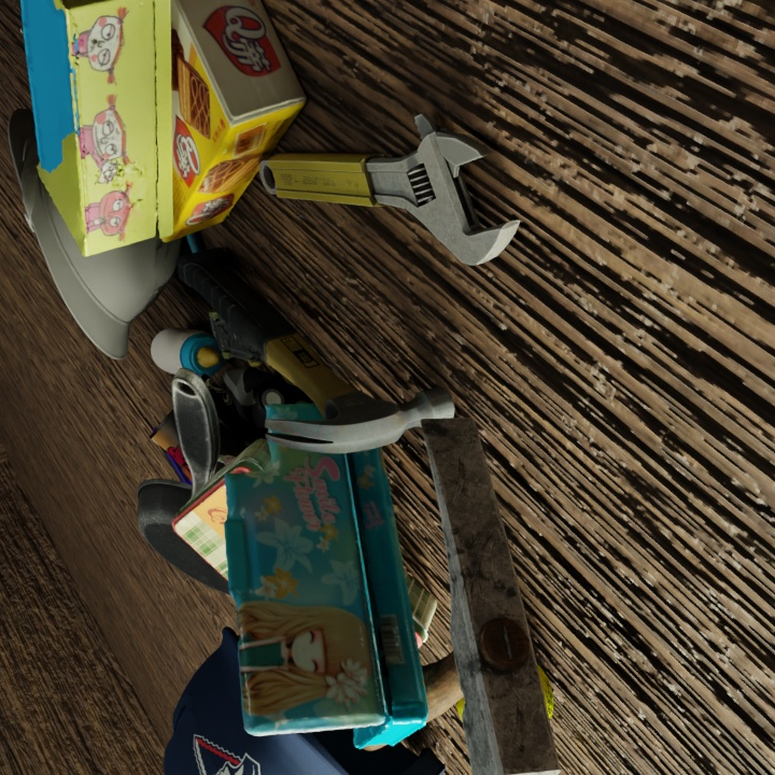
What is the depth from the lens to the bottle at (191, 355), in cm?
101.6
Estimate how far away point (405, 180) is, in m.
0.614
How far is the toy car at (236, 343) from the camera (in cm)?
89.9
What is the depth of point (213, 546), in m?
0.776
